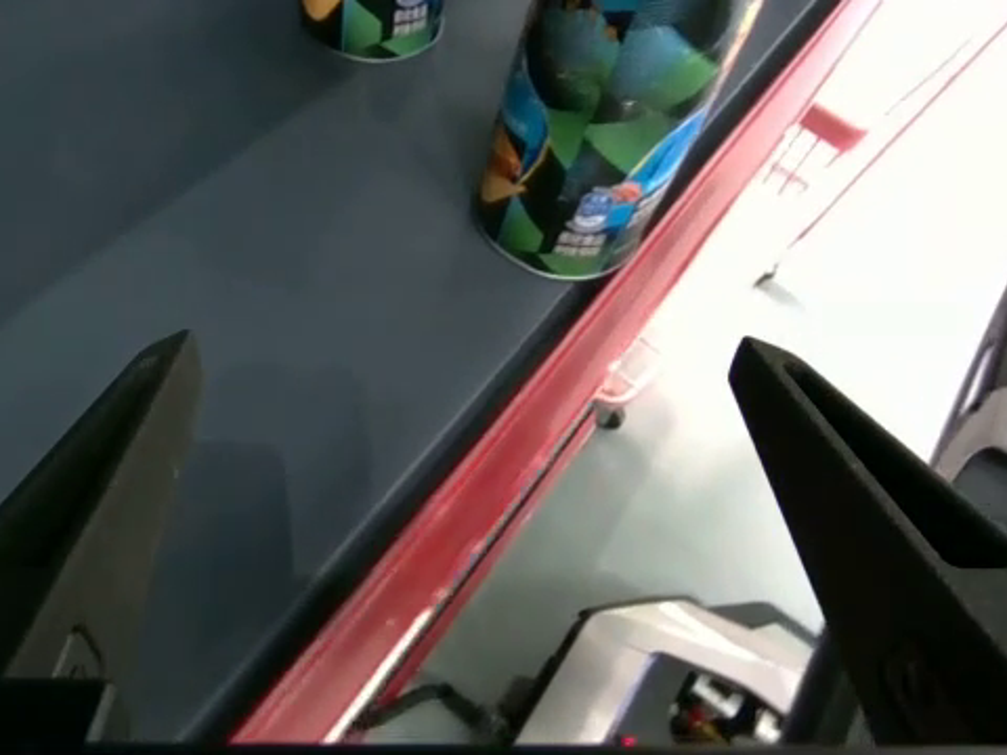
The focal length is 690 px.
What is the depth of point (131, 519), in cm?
9.4
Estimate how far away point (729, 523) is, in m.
1.229
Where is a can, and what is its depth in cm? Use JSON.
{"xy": [622, 61], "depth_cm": 18.0}
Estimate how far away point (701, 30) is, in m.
0.174
